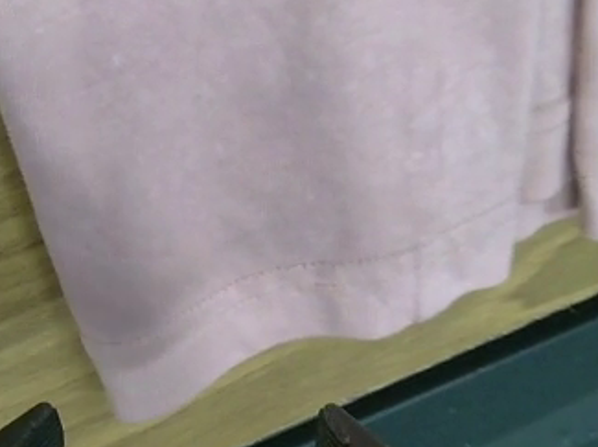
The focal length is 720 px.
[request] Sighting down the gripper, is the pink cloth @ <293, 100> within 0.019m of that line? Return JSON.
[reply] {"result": false}
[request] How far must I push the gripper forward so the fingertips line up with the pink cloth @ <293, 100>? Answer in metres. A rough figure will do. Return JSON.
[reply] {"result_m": 0.06}
